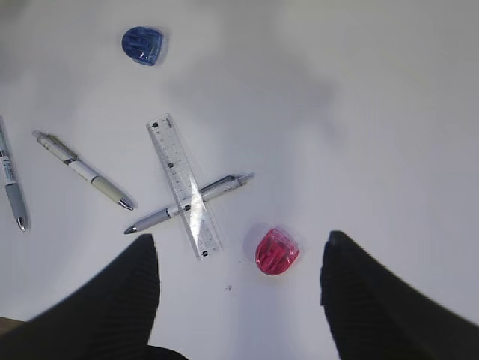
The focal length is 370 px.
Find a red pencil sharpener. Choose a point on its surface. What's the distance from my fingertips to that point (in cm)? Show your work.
Where the fingertips would meet: pixel (237, 242), depth ≈ 12.1 cm
Red pencil sharpener: pixel (277, 251), depth ≈ 36.3 cm
Forward = object depth − fingertip depth = 36.3 − 12.1 = 24.2 cm
Right of the fingertips ≈ 3.7 cm
Down from the fingertips ≈ 5.9 cm
Straight-line distance = √(forward² + right² + down²) = √(24.2² + 3.7² + 5.9²) = 25.2 cm
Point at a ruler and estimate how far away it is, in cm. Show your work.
Position in the image: (197, 219)
Edges: (158, 118), (210, 254)
Span in pixels = √((210 − 158)² + (254 − 118)²) = 146 px
True span ≈ 15.8 cm
Depth = focal length × true span / span in pixels = 370 × 15.8 / 146 = 40.0 cm
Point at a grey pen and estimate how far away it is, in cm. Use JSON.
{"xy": [230, 183], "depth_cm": 38.1}
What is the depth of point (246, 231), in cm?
38.3
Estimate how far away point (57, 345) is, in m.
0.064
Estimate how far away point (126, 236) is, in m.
0.405
